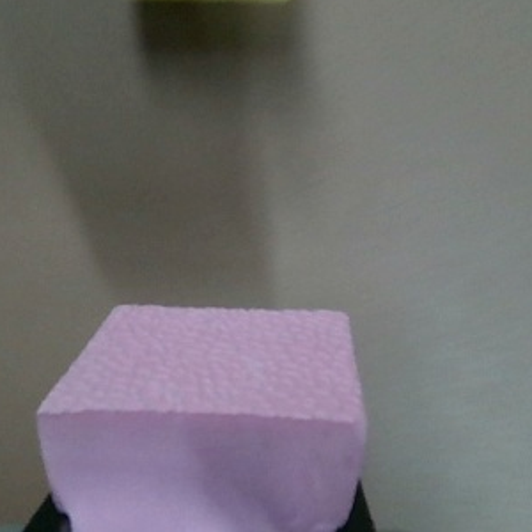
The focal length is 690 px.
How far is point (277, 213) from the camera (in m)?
0.263
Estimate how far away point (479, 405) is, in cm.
27.7
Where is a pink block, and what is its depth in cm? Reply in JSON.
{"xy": [201, 428], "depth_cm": 11.7}
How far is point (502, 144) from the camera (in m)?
0.250
